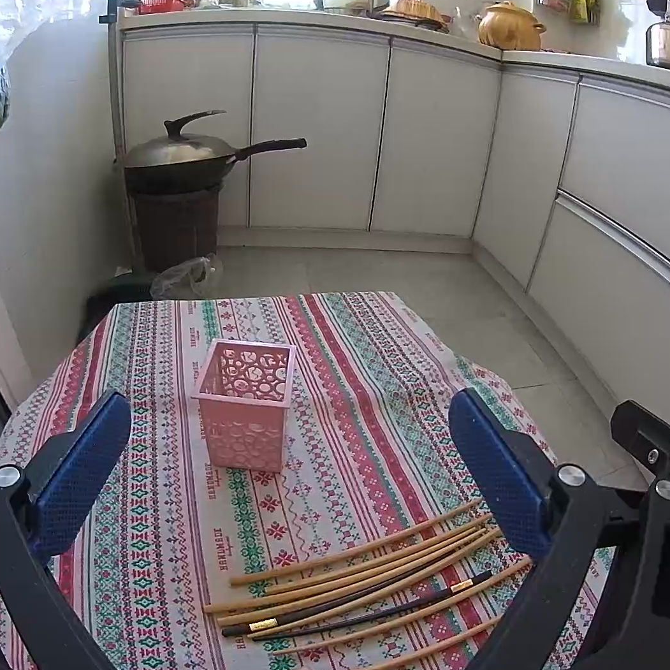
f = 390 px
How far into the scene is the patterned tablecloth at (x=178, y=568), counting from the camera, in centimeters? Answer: 24.6 centimeters
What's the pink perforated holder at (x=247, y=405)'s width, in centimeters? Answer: 7.2 centimeters
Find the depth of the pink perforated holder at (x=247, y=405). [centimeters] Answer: 29.2 centimeters
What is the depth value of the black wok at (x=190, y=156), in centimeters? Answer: 86.8 centimeters
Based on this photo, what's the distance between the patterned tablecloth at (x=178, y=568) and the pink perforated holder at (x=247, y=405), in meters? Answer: 0.155 meters
